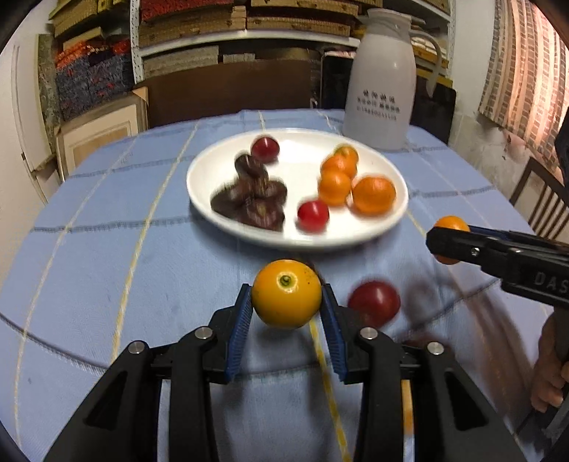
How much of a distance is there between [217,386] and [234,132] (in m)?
0.443

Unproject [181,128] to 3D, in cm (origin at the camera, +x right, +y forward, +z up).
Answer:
(-24.7, 46.5, 24.6)

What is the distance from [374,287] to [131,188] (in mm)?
339

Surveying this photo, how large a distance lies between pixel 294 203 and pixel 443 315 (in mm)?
191

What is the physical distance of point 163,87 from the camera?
0.816 m

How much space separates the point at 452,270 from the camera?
0.186m

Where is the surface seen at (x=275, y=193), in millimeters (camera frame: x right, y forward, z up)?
(-9, 225, 37)

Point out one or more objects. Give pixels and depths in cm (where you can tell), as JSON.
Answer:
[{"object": "white plate", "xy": [211, 213], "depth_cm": 18.2}, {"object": "chair", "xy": [539, 202]}, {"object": "red fruit", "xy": [375, 303], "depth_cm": 13.2}, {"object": "white jug", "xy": [379, 99], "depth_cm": 33.6}, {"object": "round yellow-orange fruit", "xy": [286, 292], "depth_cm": 9.9}]

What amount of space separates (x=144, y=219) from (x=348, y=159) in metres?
0.252

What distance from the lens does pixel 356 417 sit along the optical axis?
103 millimetres

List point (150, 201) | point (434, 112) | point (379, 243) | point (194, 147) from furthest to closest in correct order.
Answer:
point (434, 112), point (194, 147), point (150, 201), point (379, 243)

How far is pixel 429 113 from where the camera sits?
3.803ft

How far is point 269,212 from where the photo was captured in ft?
0.640

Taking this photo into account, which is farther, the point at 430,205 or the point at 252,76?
the point at 252,76

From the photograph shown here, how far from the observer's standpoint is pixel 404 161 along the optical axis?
0.372m

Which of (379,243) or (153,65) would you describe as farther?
(153,65)

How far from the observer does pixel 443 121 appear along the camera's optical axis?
1.111m

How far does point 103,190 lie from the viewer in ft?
0.920
